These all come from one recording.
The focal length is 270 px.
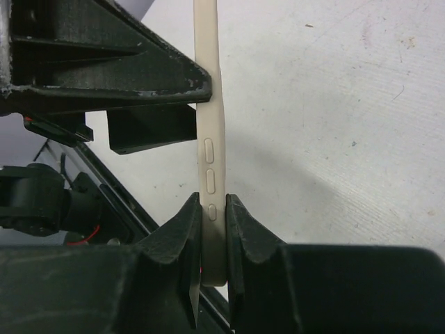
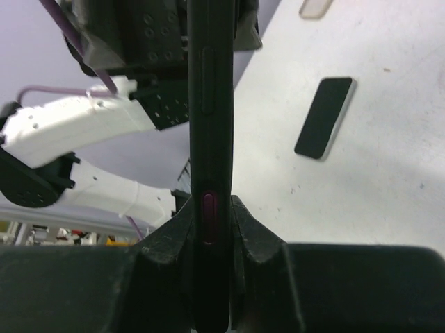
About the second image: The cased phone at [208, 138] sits 3.1 inches from the camera.
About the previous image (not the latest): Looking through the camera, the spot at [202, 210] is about 4.9 inches away.
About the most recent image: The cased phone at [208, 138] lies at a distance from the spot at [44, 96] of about 27.0 inches.
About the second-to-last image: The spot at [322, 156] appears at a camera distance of 11.9 inches.
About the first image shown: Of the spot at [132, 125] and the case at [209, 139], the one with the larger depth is the spot at [132, 125].
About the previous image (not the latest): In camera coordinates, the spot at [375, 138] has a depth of 11.1 inches.
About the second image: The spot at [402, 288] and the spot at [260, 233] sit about 2.3 inches from each other.
